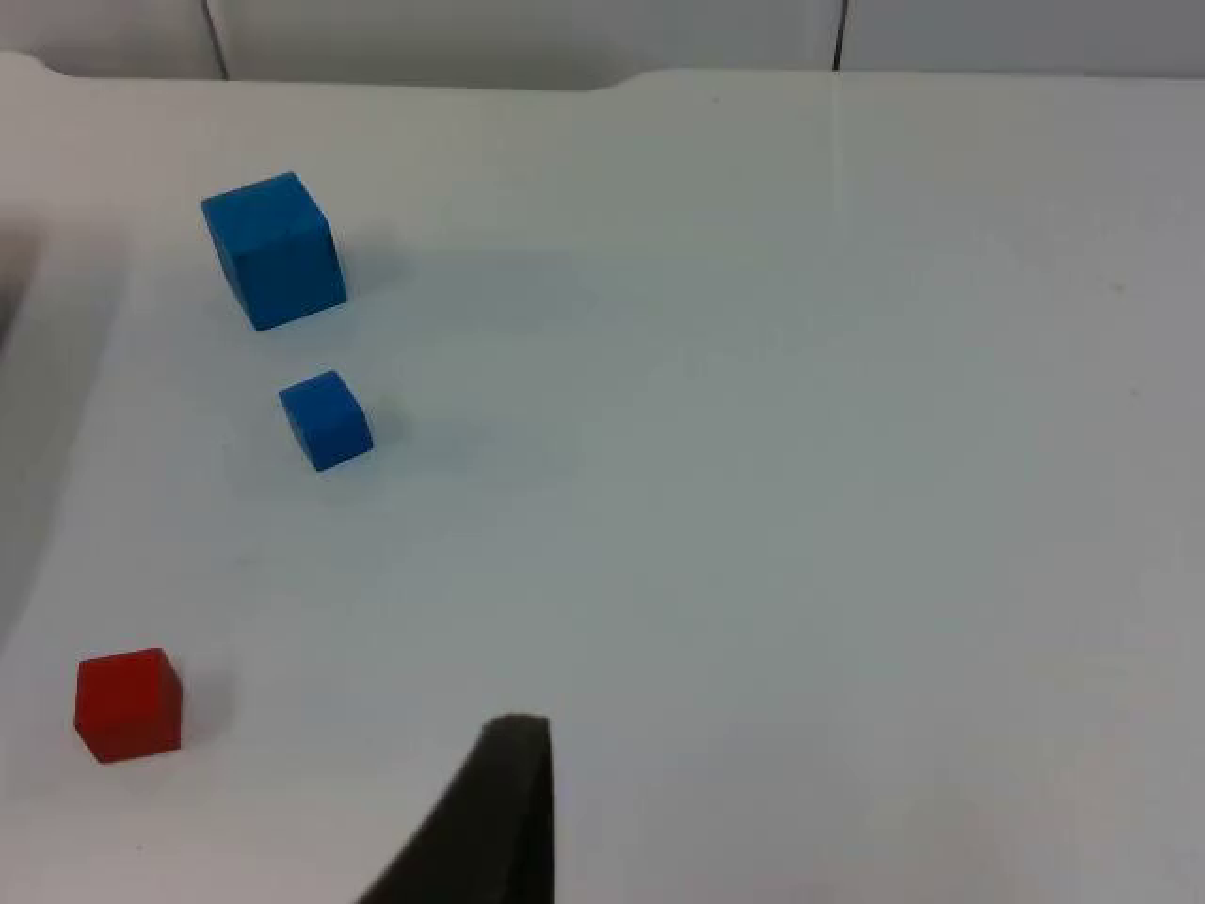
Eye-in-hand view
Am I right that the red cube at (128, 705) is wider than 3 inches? no
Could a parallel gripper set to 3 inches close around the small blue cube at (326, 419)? yes
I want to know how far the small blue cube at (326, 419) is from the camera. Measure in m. ~0.507 metres
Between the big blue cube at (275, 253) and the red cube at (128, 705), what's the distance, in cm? ~23.4 centimetres
